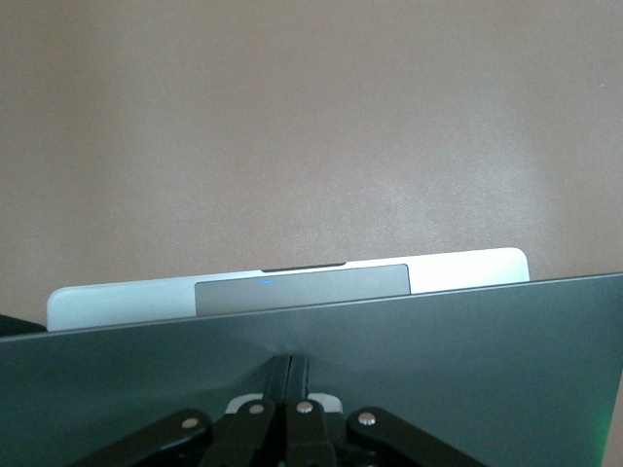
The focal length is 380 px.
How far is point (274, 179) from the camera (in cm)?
24.9
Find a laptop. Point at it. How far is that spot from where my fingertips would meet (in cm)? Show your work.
Where the fingertips would meet: pixel (290, 380), depth ≈ 16.4 cm
Laptop: pixel (81, 306), depth ≈ 22.1 cm
Forward = object depth - fingertip depth = 22.1 - 16.4 = 5.7 cm
Right of the fingertips ≈ -12.7 cm
Down from the fingertips ≈ -2.1 cm
Total distance = √(forward² + right² + down²) = √(5.7² + (-12.7)² + (-2.1)²) = 14.1 cm
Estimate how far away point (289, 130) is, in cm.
25.4
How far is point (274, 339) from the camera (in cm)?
16.5
